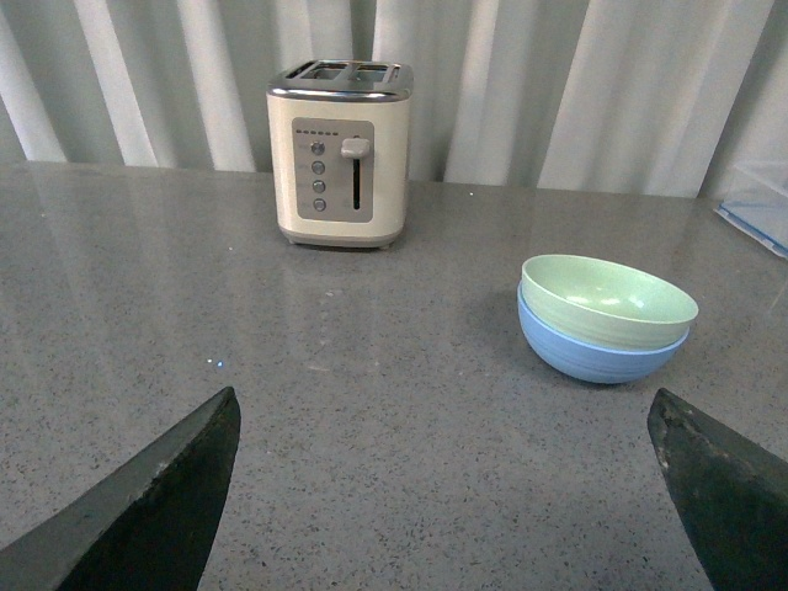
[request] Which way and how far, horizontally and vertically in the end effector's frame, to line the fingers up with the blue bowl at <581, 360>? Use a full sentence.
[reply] To center the blue bowl at <581, 360> on the tool axis, the gripper moves 5.1 inches right and 5.9 inches down.
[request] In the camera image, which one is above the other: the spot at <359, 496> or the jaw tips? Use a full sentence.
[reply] The jaw tips appear above the spot at <359, 496> in the camera image.
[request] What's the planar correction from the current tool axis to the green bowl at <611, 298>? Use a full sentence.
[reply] The alignment correction needed for the green bowl at <611, 298> in gripper coordinates is 7.4 inches right and 5.9 inches down.
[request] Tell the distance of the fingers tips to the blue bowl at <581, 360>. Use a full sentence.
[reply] The Euclidean distance from the gripper fingertips to the blue bowl at <581, 360> is 11.5 inches.
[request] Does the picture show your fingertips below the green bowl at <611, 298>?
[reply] Yes.
